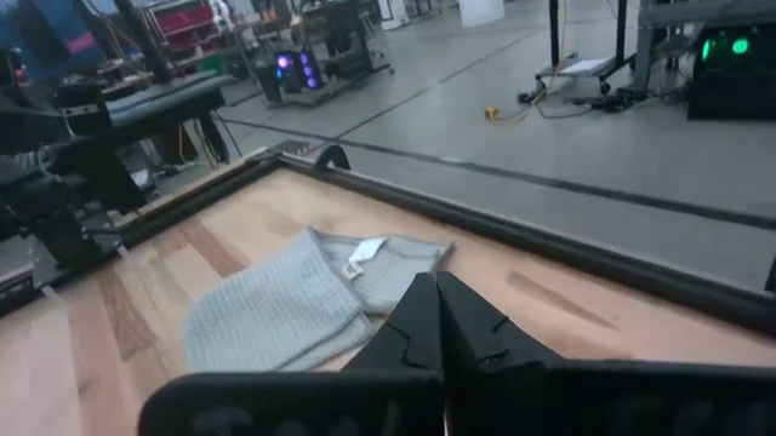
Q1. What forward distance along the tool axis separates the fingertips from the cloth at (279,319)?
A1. That'd be 24.1 cm.

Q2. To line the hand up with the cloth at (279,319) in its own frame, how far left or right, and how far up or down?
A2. The gripper should go 12.2 cm left and 17.7 cm down.

